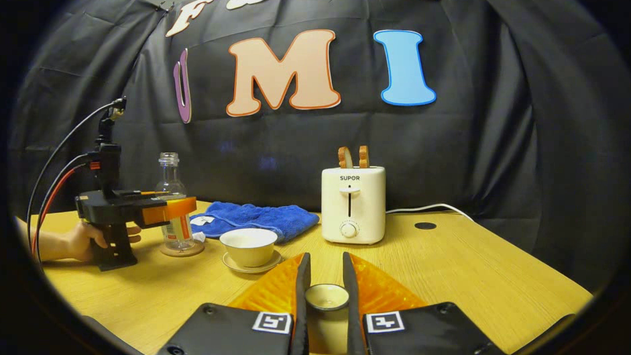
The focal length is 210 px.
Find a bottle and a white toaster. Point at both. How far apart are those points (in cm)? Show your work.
Bottle: at (178, 228), depth ≈ 30.6 cm
White toaster: at (353, 186), depth ≈ 39.9 cm
Difference across the image ≈ 33.9 cm
Depth difference = 39.9 − 30.6 = 9.3 cm
Total distance = √(difference across the image² + depth difference²) = √(33.9² + 9.3²) = 35.2 cm
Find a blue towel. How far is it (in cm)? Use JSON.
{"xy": [285, 219], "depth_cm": 46.5}
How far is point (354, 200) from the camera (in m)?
0.40
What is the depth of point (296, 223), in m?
0.47
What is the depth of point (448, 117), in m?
0.55
